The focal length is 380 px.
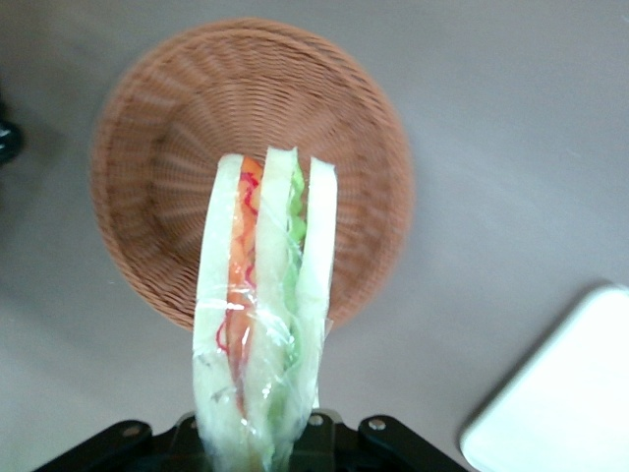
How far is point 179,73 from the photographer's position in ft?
1.09

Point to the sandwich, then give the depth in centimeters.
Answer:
(263, 316), 10.8 centimeters

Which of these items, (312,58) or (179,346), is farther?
(179,346)

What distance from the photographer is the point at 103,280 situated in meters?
0.43

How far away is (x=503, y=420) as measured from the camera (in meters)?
0.44

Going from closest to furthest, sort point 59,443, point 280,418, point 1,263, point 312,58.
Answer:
point 280,418
point 312,58
point 1,263
point 59,443

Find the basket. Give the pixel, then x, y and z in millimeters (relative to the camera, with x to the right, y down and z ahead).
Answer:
[168, 178], at (-149, -63, 381)

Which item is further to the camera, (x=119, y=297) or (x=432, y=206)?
(x=119, y=297)

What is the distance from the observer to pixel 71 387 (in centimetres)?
46.5

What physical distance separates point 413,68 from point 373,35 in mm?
47

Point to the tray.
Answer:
(560, 392)

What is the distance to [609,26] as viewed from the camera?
34.1 centimetres

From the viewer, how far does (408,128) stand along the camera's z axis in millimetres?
370

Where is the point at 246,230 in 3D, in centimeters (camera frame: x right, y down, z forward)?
(-2.2, -0.3, 11.7)

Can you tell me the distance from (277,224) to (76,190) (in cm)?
38.1

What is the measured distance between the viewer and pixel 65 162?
39.8 centimetres

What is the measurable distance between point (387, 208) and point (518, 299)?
0.18 meters

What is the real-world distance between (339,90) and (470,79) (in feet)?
0.43

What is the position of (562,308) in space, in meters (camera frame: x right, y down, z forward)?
(0.263, 0.072, 0.405)

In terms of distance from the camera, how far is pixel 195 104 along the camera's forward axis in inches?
14.20
